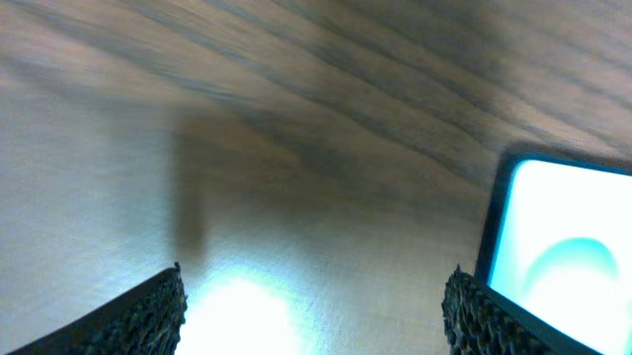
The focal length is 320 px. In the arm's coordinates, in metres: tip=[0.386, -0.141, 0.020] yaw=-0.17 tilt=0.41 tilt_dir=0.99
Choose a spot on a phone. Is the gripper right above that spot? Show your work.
Phone: pixel (554, 262)
Spot straight below the gripper: (302, 259)
Offset right in the image ≈ 0.105 m
Offset up in the image ≈ -0.004 m
Image right, in the arm's axes = (cos(yaw), sin(yaw)) = (cos(-0.17), sin(-0.17)) = (0.986, -0.169)
Image up, in the arm's axes = (-sin(yaw), cos(yaw)) = (0.169, 0.986)
Move = offset right * image right + offset up * image up = 0.105 * (0.986, -0.169) + (-0.004) * (0.169, 0.986) = (0.103, -0.022) m
Target = tip + move = (0.386, -0.141) + (0.103, -0.022) = (0.489, -0.163) m
Length of the move = sqrt(0.103^2 + (-0.022)^2) = 0.105 m
Lined up (within 0.02 m)? 0.105 >= 0.02, so no
